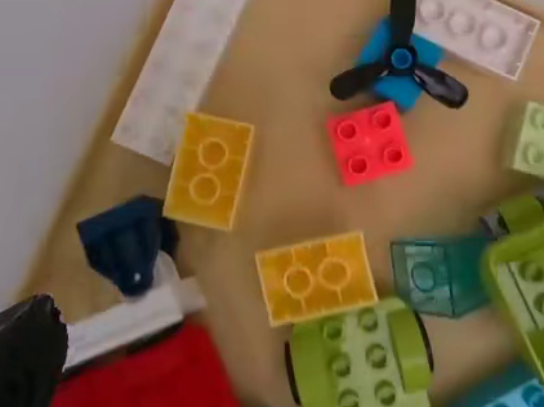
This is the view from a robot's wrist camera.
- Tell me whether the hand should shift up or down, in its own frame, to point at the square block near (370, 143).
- Down.
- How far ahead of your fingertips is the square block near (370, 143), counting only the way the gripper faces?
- About 13.4 centimetres.
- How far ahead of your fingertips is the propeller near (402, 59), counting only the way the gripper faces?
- About 14.8 centimetres.
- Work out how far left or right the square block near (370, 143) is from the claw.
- Right: 3.0 centimetres.
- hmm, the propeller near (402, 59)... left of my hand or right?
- Right.
